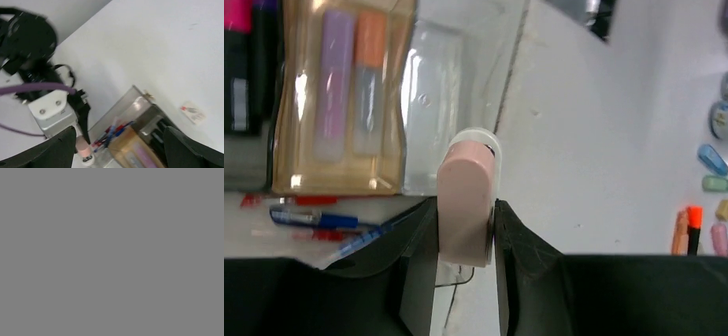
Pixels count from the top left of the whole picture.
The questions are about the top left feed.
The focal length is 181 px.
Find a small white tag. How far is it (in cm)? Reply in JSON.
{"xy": [192, 112], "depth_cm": 43.7}
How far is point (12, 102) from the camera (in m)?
0.78
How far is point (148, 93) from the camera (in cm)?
51.7
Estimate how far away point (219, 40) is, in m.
0.48
